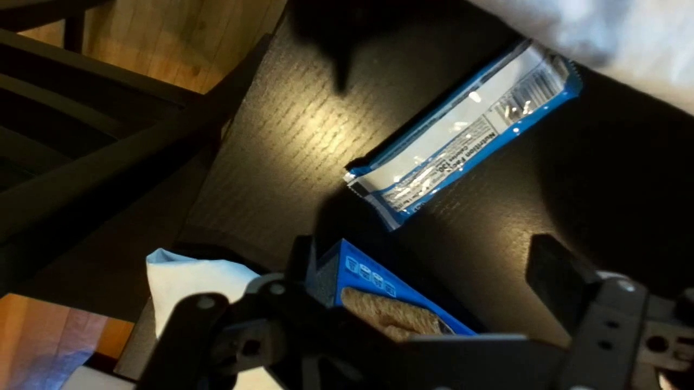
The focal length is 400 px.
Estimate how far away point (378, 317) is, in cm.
25.5
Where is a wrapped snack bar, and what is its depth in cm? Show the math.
Position in the image: (463, 135)
Opposite edges: (368, 201), (563, 57)
Span in pixels = √((563 − 368)² + (201 − 57)²) = 242 px
Physical span ≈ 13.8 cm
Depth = focal length × physical span ÷ span in pixels = 400 × 13.8 ÷ 242 = 22.8 cm
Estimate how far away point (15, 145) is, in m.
0.348
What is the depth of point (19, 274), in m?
0.258
